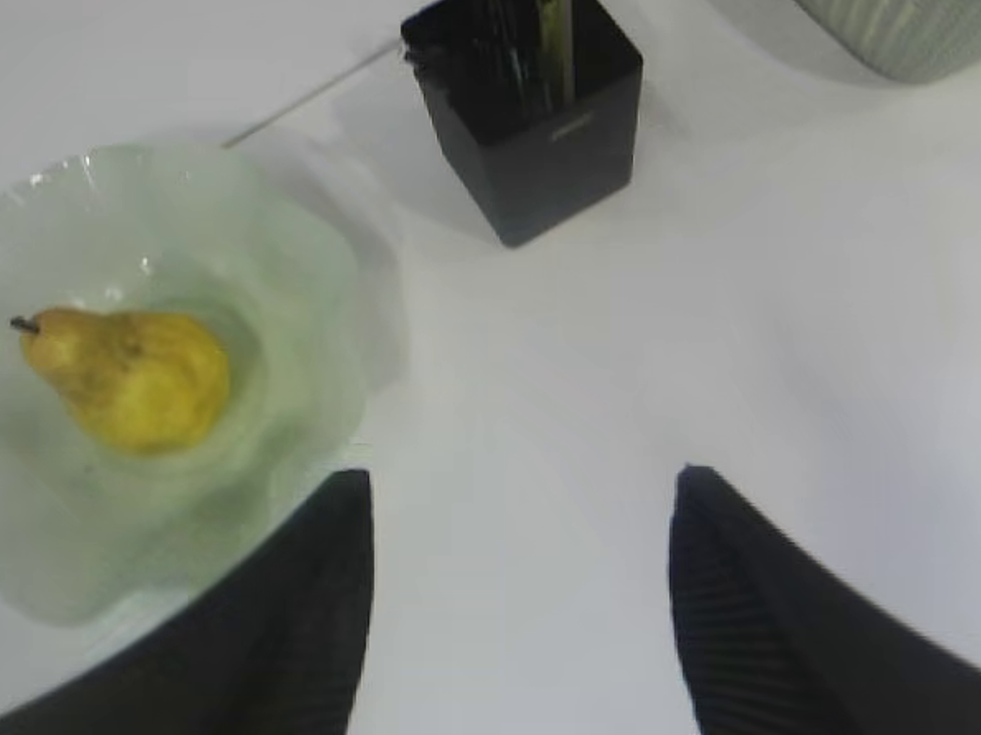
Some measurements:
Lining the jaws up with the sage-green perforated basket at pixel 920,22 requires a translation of 17.9 cm right and 6.2 cm up.
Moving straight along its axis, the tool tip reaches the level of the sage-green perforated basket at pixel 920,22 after 28.2 cm.
